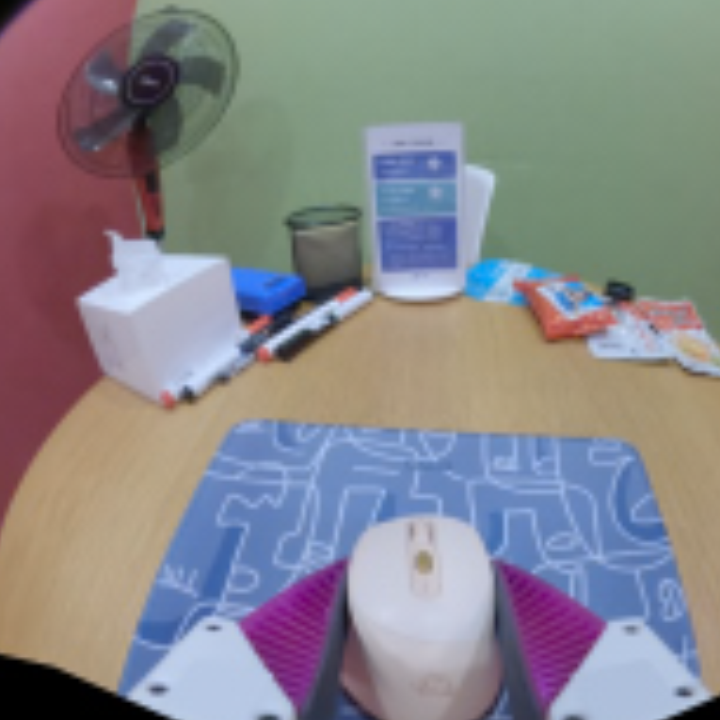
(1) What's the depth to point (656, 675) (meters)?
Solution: Roughly 0.050 m.
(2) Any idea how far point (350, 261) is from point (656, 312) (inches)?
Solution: Roughly 14.7 in.
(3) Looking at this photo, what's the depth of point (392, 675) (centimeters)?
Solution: Roughly 10.0 cm.
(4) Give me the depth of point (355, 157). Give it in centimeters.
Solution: Roughly 111.2 cm.
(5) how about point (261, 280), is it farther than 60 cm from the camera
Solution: No.
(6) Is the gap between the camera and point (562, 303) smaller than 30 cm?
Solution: No.
